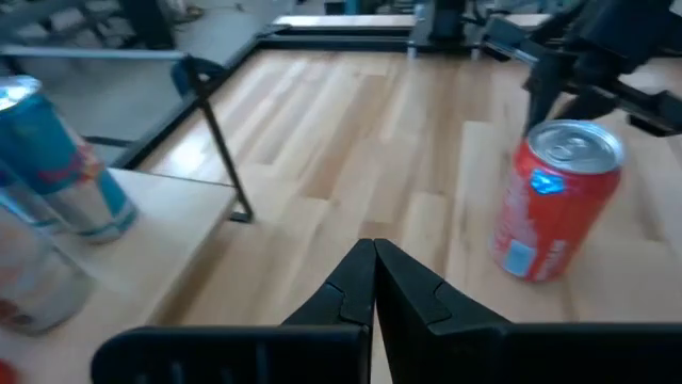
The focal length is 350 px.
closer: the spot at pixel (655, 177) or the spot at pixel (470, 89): the spot at pixel (655, 177)
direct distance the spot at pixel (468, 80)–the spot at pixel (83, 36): 415.4 cm
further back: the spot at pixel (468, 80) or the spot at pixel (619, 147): the spot at pixel (468, 80)
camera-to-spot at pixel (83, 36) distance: 334.2 cm
